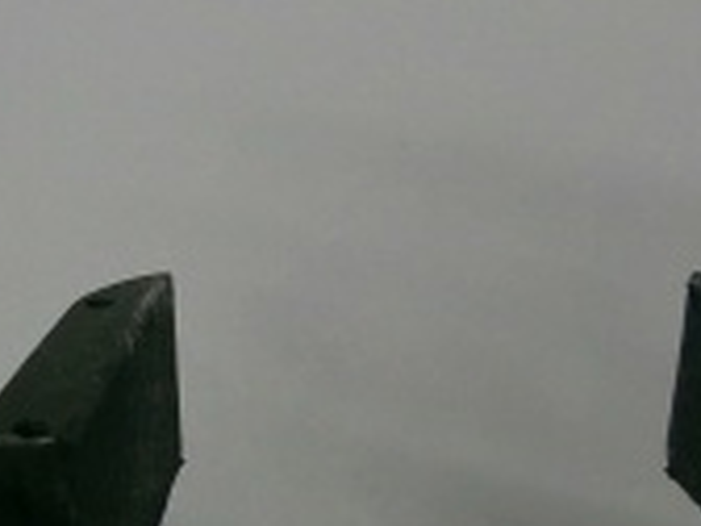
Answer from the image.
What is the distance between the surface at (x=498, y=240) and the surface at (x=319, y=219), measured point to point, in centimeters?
3.2 cm
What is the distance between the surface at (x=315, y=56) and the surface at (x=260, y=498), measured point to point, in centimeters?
9.7 cm
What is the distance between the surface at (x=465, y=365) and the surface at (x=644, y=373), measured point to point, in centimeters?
2.8 cm
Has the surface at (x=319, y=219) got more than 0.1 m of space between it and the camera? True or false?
true
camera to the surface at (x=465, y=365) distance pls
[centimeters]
14.4 cm
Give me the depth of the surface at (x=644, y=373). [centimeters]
14.3 cm
